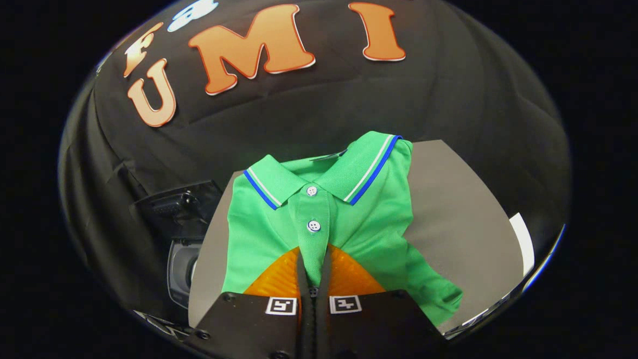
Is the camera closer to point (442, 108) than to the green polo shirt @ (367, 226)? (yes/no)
no
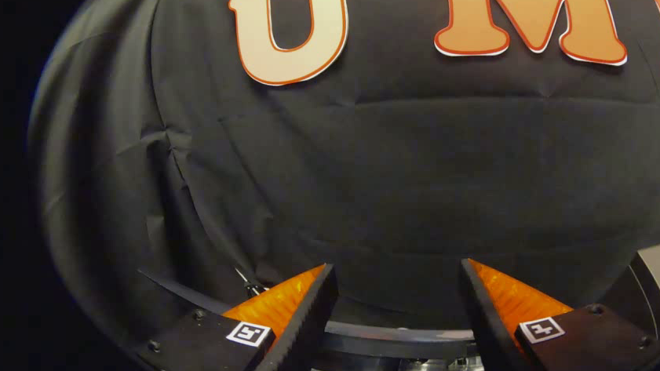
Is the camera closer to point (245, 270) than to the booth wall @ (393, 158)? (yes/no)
no
